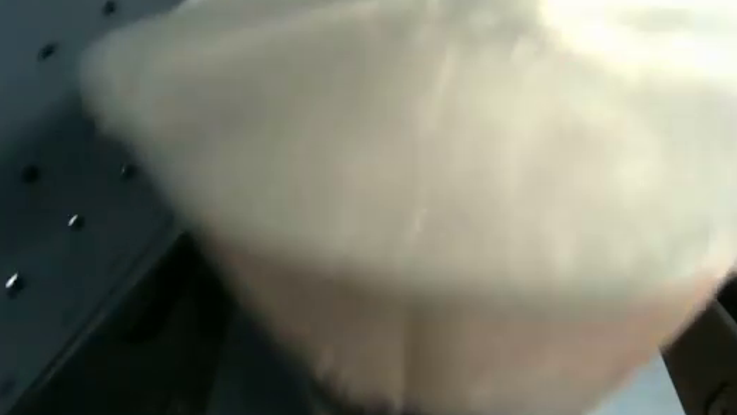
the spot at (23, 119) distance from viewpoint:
0.143 meters
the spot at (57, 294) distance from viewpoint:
0.168 meters
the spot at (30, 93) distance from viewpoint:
0.143 meters
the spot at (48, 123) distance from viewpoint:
0.149 meters
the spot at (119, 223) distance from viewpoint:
0.181 meters
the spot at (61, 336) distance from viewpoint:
0.175 meters
